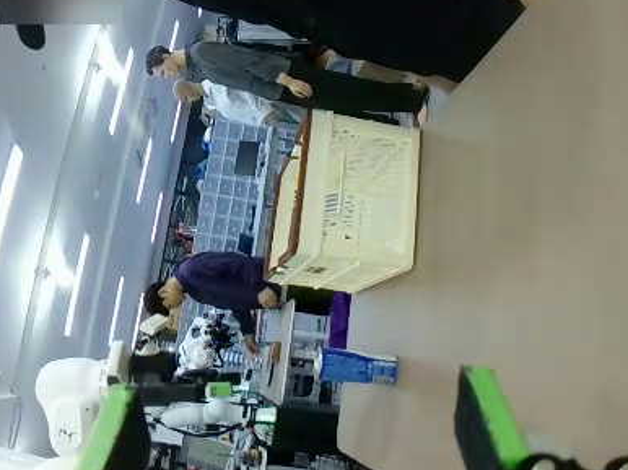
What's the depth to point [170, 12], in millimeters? 5116 mm.
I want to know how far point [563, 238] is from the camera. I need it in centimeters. 53.8 cm.
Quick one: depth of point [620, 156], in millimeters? 458 mm.
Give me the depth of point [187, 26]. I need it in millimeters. 5165 mm.
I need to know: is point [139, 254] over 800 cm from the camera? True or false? False.
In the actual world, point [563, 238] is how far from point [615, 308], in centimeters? 11.2 cm.
